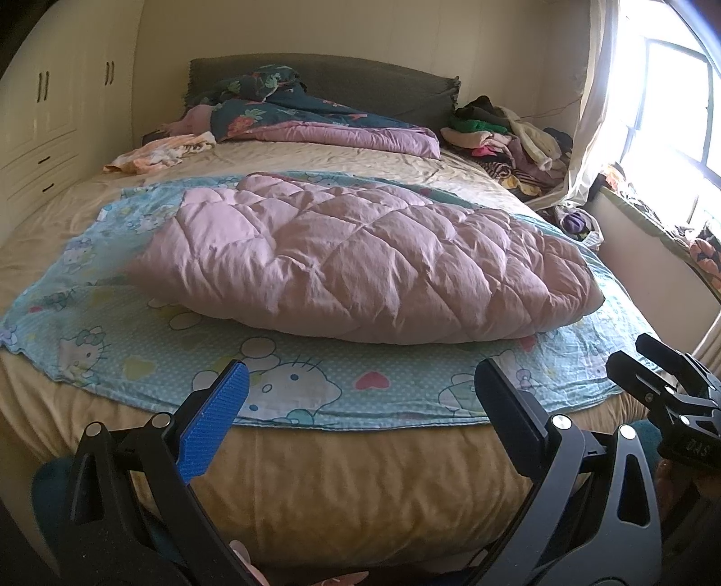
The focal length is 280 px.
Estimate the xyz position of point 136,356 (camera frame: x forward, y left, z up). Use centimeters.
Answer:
(20.2, 22.1, -6.9)

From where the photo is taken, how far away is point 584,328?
0.353 meters

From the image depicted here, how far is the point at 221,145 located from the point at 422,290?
1285mm

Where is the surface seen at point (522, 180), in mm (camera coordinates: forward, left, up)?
(1612, -1143, 749)

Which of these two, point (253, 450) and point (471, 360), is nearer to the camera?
point (253, 450)

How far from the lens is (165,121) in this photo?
1676 millimetres

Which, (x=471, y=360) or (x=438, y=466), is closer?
(x=438, y=466)

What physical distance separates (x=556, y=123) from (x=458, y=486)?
277.5 centimetres

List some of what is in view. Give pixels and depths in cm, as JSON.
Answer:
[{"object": "sheet", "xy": [149, 343], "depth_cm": 21.8}, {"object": "quilt", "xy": [361, 266], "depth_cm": 22.7}, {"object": "bed", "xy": [316, 487], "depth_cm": 16.9}]

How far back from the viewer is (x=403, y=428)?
0.214 meters

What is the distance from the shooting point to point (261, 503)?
0.150m

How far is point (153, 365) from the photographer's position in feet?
0.665

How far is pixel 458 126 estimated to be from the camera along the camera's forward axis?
5.698ft

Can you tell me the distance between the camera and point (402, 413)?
0.224 meters

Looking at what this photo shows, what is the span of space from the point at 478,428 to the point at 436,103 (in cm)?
228.4

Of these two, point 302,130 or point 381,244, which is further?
point 302,130

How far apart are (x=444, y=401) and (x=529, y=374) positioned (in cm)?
12.8

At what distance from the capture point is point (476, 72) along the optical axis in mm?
1792
